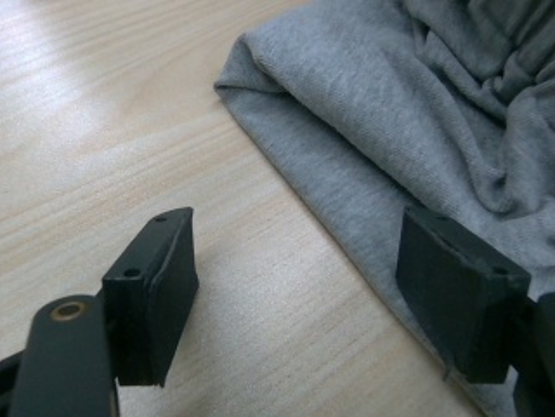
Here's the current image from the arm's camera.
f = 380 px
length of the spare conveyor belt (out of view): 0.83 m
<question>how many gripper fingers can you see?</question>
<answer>Two gripper fingers are visible.</answer>
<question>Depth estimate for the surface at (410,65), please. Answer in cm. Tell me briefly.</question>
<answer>Estimated at 12.6 cm.</answer>
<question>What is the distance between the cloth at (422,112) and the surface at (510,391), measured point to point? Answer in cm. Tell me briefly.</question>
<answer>My estimate is 8.1 cm.</answer>
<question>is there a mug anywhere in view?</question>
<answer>No, there's no mug in view.</answer>
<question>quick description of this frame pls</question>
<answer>A wrist-camera view of two black gripper fingers over a light wood-grain surface, with a rumpled grey cloth on the right side.</answer>
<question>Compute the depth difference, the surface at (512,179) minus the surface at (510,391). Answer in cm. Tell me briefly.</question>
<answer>About 2.0 cm further away.</answer>
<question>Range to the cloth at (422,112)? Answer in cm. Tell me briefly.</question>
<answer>About 12.2 cm.</answer>
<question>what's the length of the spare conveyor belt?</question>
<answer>0.83 m</answer>
